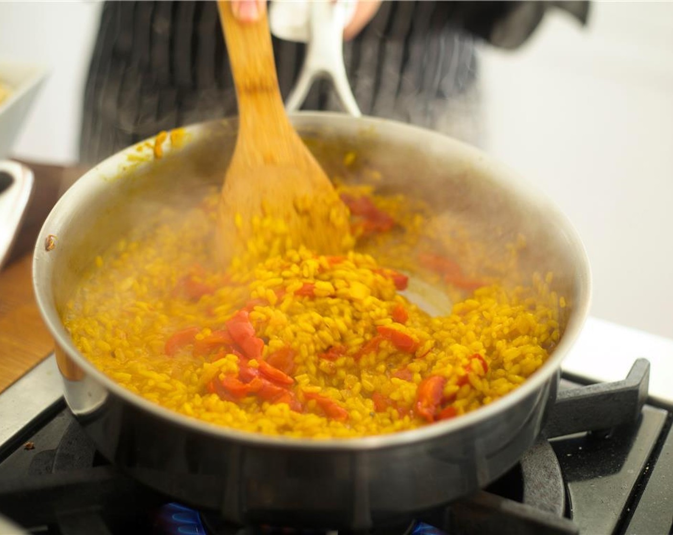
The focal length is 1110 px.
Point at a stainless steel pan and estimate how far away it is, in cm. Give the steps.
Location: (296, 460)
Opposite edges: (58, 347), (579, 331)
Apparent span = √((579 − 58)² + (347 − 331)²) = 521 px
Actual span ≈ 25.9 cm
Depth = focal length × actual span ÷ apparent span = 1110 × 25.9 ÷ 521 = 55.2 cm
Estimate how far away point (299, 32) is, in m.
0.760
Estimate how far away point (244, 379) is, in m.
0.613
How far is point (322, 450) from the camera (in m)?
0.501
